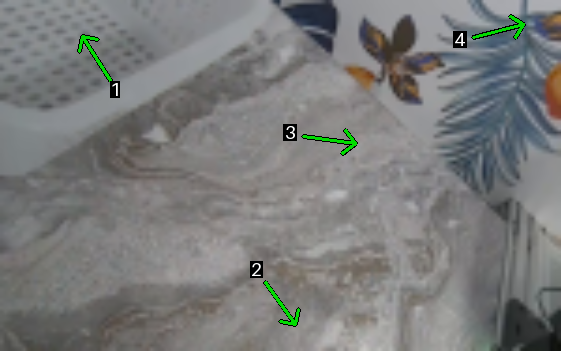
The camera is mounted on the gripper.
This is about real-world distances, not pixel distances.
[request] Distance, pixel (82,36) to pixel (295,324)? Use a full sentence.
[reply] The 3D distance between pixel (82,36) and pixel (295,324) comes to 0.289 meters.
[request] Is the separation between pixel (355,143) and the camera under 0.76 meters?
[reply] Yep
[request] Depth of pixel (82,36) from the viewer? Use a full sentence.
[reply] The camera sees pixel (82,36) at a depth of 0.471 meters.
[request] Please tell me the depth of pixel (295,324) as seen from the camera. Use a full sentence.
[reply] The depth of pixel (295,324) is 0.393 meters.
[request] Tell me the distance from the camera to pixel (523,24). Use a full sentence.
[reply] Pixel (523,24) sits 0.579 meters from the camera.
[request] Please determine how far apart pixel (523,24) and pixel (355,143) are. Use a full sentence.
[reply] The estimated distance from pixel (355,143) to pixel (523,24) is 0.270 meters.
